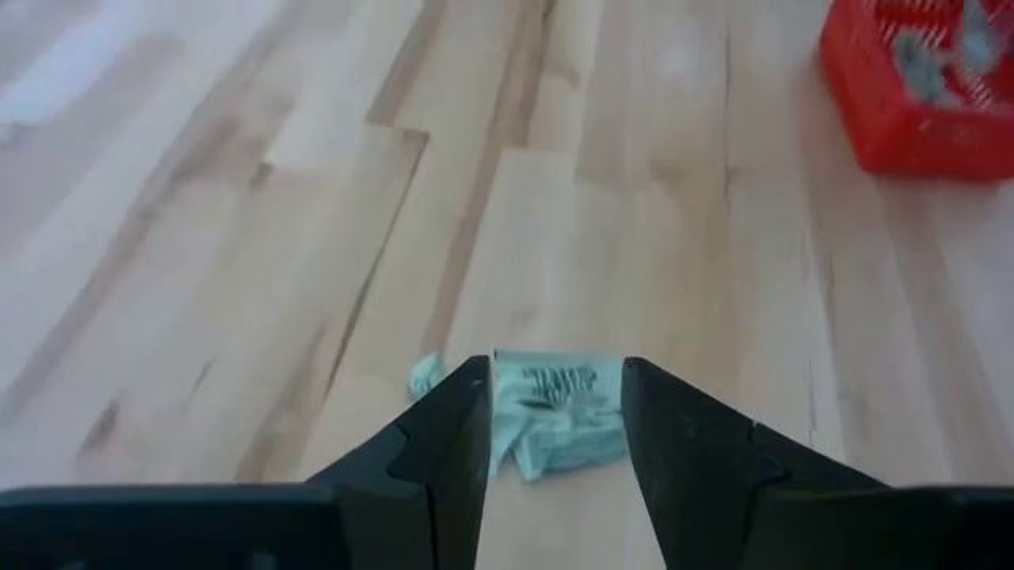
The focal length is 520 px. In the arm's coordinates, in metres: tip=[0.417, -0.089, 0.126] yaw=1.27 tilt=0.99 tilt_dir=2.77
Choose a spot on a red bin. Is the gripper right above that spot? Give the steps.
Red bin: at (921, 140)
Spot straight below the gripper: (510, 509)
Gap right in the picture ~ 0.221 m
Gap up in the picture ~ 0.181 m
Picture right, in the arm's axes = (cos(yaw), sin(yaw)) = (cos(1.27), sin(1.27)) = (0.296, 0.955)
Picture up, in the arm's axes = (-sin(yaw), cos(yaw)) = (-0.955, 0.296)
Move = gap right * picture right + gap up * picture up = 0.221 * (0.296, 0.955) + 0.181 * (-0.955, 0.296) = (-0.107, 0.265) m
Goal = tip + move = (0.417, -0.089) + (-0.107, 0.265) = (0.310, 0.176) m
Length of the move = sqrt((-0.107)**2 + 0.265**2) = 0.286 m
Lined up (within 0.02 m)? 0.286 >= 0.02, so no
